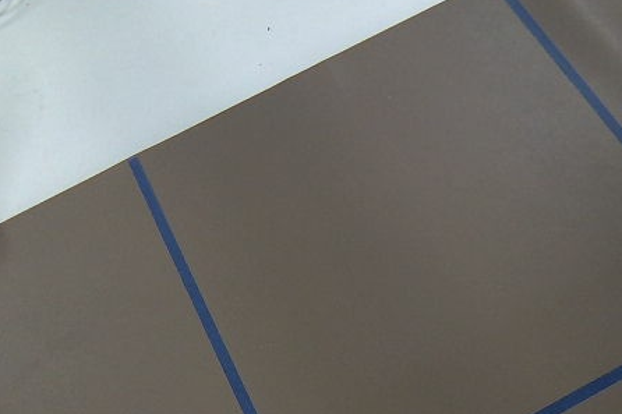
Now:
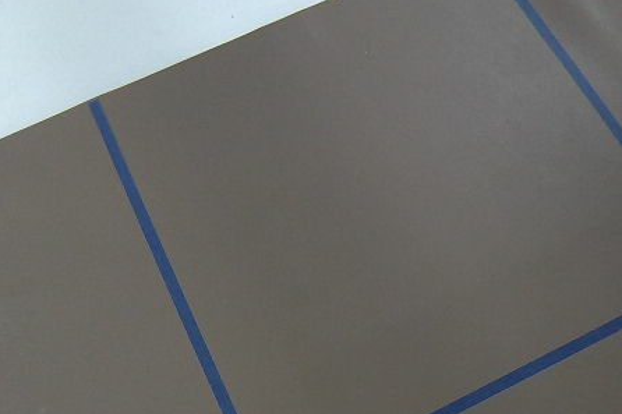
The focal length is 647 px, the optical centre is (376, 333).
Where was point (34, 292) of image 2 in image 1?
[83, 344]
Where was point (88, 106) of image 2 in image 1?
[128, 163]
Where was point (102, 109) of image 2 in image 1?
[141, 165]
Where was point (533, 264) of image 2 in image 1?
[562, 298]
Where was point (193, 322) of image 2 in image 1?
[233, 368]
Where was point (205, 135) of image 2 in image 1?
[239, 186]
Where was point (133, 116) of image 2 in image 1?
[170, 171]
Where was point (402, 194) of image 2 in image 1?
[430, 234]
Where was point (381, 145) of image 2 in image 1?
[408, 187]
